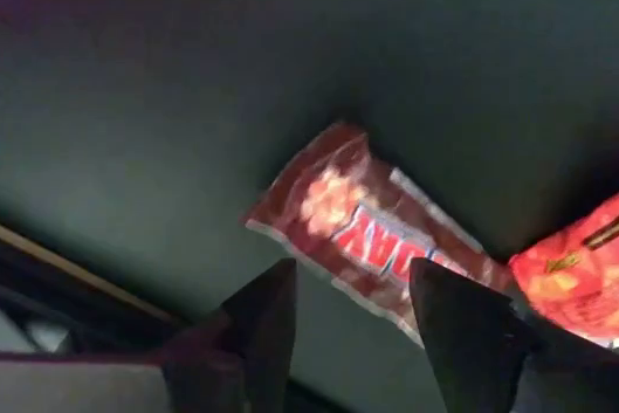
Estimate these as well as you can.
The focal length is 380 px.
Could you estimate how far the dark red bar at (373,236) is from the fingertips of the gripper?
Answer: About 1.4 cm.
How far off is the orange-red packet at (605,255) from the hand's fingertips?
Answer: About 7.9 cm.
